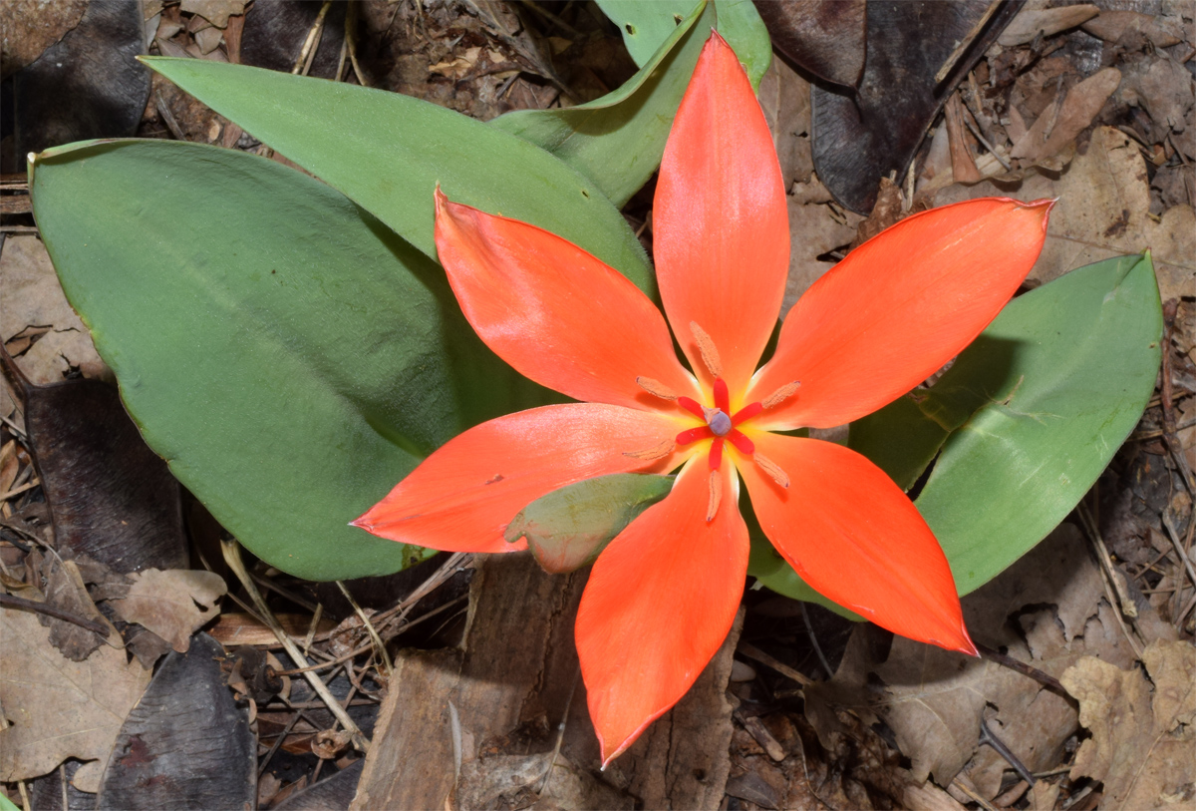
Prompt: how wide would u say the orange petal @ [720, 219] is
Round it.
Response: Approx. 2cm

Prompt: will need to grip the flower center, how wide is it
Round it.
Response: Approx. 3cm

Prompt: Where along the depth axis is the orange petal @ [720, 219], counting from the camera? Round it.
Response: Approx. 17cm

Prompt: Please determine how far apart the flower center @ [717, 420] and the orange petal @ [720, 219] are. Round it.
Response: Approx. 3cm

